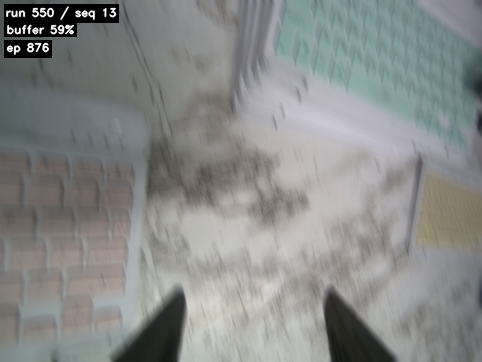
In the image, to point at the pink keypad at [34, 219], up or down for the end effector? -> Shift up, then it points at the pink keypad at [34, 219].
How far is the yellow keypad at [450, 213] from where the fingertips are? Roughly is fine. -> About 403 millimeters from the yellow keypad at [450, 213].
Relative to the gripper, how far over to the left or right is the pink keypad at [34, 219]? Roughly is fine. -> Best guess: 119 millimeters to the left.
